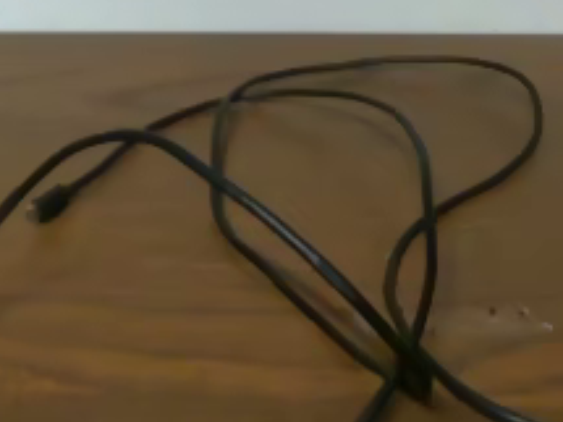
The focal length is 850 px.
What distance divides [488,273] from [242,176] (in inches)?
5.49

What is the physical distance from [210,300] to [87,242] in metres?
0.076

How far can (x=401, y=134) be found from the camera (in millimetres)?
478

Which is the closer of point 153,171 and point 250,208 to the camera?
point 250,208

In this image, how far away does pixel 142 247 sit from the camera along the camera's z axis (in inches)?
15.84

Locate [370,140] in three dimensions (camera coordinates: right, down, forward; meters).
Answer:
(0.049, -0.040, 0.474)

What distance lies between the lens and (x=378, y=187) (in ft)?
1.432

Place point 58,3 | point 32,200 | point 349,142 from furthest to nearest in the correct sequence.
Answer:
point 58,3 → point 349,142 → point 32,200

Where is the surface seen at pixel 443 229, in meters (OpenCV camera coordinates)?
(0.076, 0.008, 0.406)

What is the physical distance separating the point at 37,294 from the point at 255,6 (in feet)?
0.993

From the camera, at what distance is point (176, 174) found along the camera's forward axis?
45.3 cm

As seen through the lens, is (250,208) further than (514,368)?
Yes

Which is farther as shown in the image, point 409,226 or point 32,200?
point 32,200

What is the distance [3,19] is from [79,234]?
10.69 inches

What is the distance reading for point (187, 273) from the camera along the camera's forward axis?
1.268 feet

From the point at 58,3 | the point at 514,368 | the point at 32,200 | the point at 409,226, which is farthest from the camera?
the point at 58,3

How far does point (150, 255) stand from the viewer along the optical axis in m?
0.398

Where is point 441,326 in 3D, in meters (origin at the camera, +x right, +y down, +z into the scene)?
(0.065, 0.047, 0.352)

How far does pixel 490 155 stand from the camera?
0.457 meters

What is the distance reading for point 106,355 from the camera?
0.346m

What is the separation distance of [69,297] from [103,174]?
99mm

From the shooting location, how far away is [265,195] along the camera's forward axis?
0.434 m
